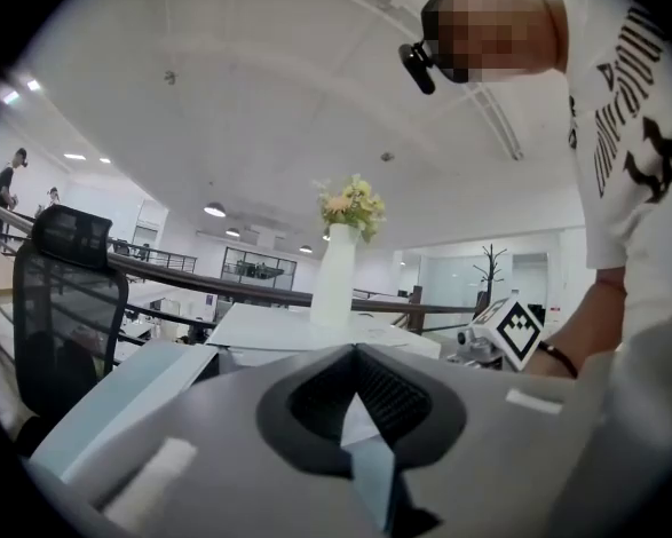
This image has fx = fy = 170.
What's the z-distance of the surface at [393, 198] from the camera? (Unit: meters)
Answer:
3.63
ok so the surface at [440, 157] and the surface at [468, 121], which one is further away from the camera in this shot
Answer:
surface at [440, 157]
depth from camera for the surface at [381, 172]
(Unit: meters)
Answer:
2.93
